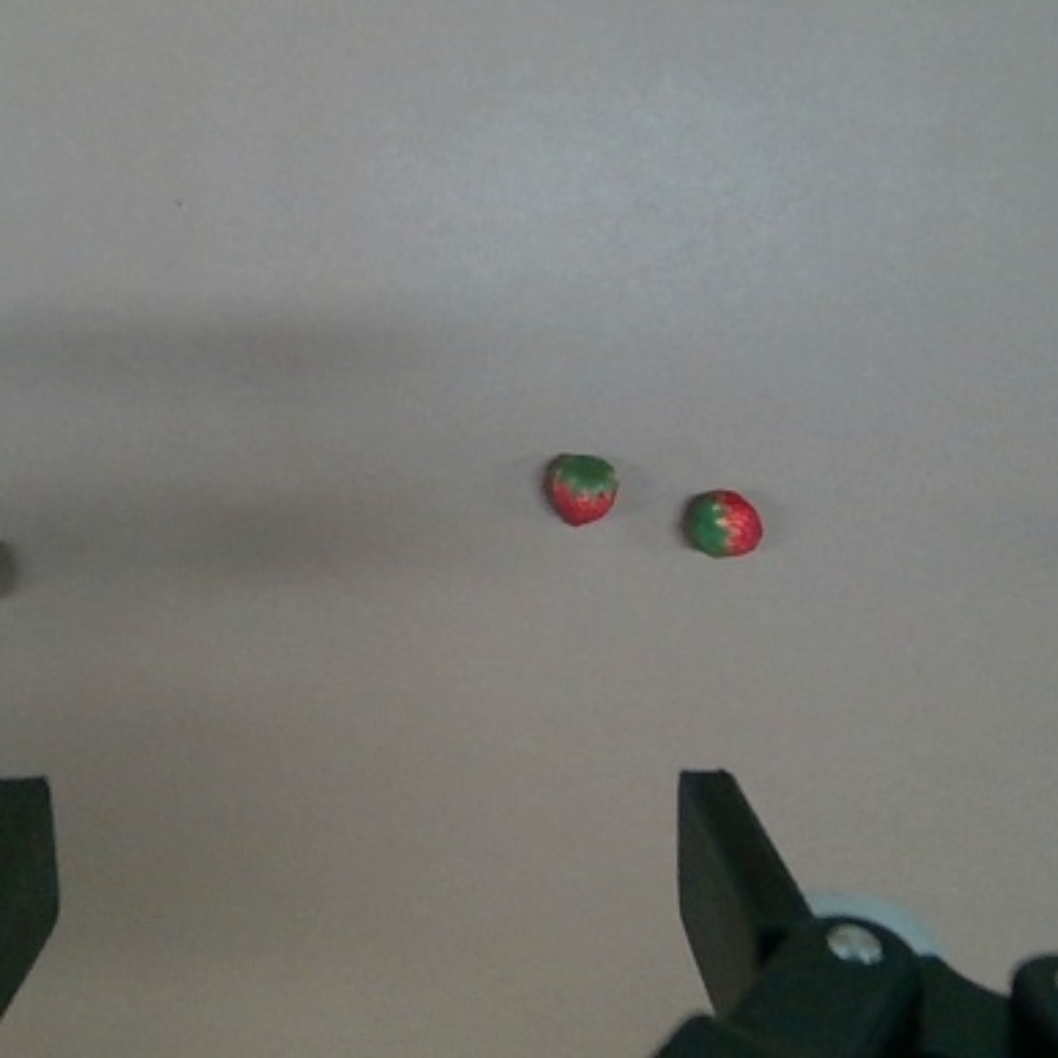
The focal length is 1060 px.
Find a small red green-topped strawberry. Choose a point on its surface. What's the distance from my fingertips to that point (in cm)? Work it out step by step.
Where the fingertips would meet: at (367, 790), depth ≈ 16.4 cm
Small red green-topped strawberry: at (579, 481), depth ≈ 50.6 cm
Ahead = object depth - fingertip depth = 50.6 - 16.4 = 34.2 cm
Right of the fingertips ≈ 7.9 cm
Down from the fingertips ≈ -2.3 cm
Total distance = √(ahead² + right² + down²) = √(34.2² + 7.9² + (-2.3)²) = 35.2 cm
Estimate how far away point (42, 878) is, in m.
0.146
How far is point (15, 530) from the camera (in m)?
0.532
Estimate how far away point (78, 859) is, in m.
0.558
